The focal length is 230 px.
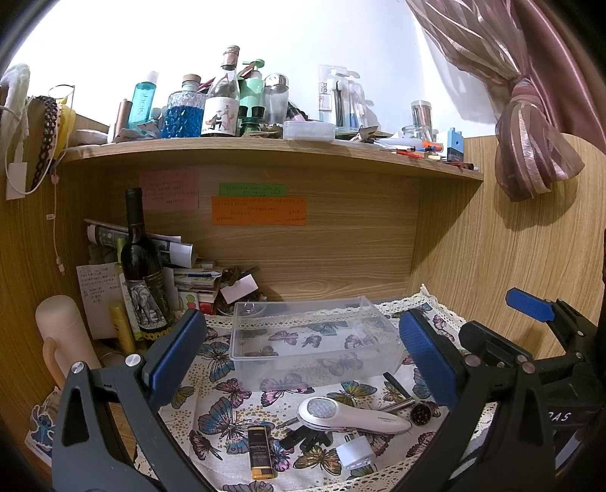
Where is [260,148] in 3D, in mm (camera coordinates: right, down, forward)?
(-51, -117, 264)

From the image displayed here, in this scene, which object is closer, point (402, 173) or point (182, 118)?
point (182, 118)

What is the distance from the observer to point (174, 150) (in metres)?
0.247

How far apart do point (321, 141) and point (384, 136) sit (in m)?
0.176

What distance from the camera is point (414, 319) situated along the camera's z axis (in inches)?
3.77

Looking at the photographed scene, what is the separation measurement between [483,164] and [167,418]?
2.267ft

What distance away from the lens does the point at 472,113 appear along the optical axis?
385mm

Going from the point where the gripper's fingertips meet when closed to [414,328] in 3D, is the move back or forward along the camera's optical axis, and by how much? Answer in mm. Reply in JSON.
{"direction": "back", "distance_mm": 36}

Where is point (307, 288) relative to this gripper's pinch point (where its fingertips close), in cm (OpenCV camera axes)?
(1.1, 7.3, 43.4)

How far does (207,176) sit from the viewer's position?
0.448 meters

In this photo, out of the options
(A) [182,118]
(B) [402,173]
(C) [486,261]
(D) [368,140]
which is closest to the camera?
(A) [182,118]

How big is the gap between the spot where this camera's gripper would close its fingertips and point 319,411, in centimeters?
17.8

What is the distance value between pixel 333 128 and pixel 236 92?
0.158 meters

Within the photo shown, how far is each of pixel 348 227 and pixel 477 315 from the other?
14.53 inches

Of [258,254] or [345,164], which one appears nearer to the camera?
[345,164]

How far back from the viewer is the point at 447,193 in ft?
1.536

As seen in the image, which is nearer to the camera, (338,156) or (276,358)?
(276,358)

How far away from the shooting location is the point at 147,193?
42.0 cm

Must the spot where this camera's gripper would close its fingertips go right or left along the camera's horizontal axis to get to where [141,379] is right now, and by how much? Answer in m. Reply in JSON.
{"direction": "left", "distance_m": 0.056}

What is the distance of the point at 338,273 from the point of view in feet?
1.887

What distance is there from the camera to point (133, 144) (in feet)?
0.717

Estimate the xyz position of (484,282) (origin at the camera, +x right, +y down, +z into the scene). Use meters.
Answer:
(0.373, 0.077, 0.366)

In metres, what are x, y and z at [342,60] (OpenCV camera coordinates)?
(0.105, -0.481, 0.460)

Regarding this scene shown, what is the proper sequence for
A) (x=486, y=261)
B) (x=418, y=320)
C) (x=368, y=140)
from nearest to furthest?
(x=418, y=320) → (x=368, y=140) → (x=486, y=261)

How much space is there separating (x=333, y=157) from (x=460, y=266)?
0.380m

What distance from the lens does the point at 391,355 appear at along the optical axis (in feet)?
1.030

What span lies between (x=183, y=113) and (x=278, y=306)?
365mm
